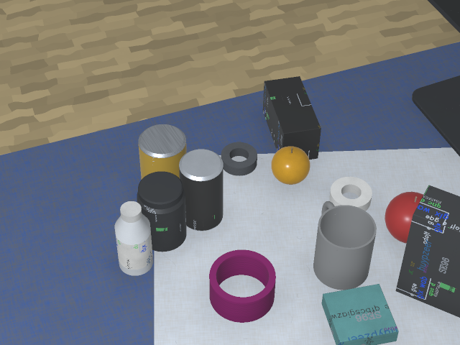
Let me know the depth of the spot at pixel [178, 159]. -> Approximately 1.46 metres.
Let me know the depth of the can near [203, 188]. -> Approximately 1.41 metres.
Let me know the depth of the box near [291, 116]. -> Approximately 1.56 metres.
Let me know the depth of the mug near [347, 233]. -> Approximately 1.44 metres.
